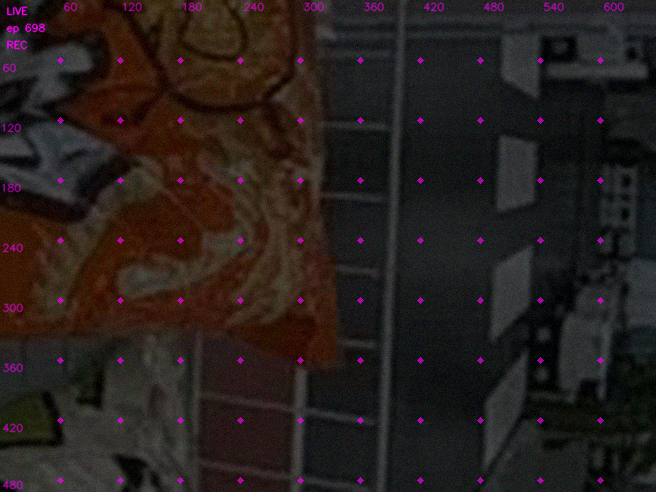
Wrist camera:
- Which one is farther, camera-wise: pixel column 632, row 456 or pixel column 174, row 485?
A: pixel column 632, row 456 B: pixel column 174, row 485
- A
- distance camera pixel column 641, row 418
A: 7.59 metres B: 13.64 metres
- A
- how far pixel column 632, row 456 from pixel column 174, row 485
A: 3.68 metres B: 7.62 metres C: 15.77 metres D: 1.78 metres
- B
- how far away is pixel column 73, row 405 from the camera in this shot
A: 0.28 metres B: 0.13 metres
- A
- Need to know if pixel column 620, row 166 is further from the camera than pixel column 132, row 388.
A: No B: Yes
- B
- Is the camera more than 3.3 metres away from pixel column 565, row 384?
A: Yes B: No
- A
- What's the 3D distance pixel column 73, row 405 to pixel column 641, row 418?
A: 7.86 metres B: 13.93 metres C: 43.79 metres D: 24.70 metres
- A
